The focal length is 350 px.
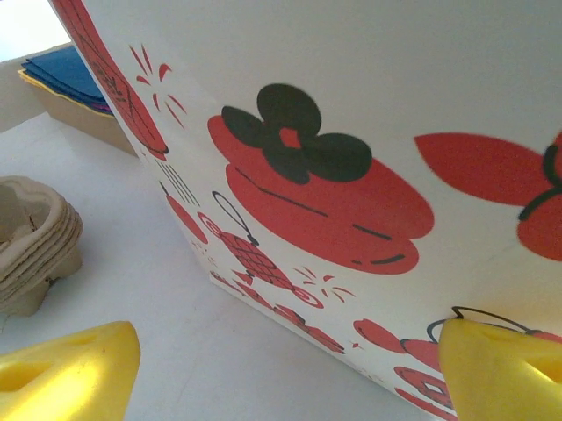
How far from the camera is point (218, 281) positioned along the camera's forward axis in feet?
0.858

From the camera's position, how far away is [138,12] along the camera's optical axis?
7.9 centimetres

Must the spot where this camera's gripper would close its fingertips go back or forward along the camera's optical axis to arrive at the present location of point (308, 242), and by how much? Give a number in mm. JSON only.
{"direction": "forward", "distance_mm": 19}

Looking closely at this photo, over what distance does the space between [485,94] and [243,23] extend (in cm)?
4.3

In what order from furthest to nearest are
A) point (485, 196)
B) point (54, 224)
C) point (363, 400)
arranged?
point (54, 224) → point (363, 400) → point (485, 196)

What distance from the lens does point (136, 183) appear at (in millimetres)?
370

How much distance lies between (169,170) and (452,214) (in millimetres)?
109

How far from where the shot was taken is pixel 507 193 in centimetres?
5.8

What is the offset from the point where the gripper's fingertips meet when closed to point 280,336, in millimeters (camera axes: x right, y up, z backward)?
(-2, -56, -153)

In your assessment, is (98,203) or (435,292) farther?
(98,203)

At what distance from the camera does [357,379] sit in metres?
0.223

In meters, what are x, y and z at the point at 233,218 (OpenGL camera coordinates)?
(-0.019, -0.003, -0.138)

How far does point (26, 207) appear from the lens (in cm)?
27.5

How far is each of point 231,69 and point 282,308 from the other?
0.497 feet

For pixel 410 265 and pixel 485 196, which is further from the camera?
pixel 410 265

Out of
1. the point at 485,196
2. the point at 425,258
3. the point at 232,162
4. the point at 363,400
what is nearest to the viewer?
the point at 485,196

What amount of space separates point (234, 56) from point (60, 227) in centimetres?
24.2

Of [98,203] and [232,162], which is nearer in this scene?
[232,162]

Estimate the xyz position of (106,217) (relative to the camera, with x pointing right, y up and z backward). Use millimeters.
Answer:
(-173, -8, -340)

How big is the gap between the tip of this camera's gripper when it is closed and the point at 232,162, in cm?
5.3

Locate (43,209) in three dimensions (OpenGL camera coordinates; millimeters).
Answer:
(-187, 1, -269)

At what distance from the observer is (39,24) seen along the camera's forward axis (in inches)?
18.47

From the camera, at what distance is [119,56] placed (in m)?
0.099

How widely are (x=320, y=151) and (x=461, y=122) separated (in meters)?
0.030

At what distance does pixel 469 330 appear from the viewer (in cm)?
8.2

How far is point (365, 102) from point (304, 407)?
210 mm

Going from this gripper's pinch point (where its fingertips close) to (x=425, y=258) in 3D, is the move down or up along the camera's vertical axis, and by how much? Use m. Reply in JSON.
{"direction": "up", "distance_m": 0.023}
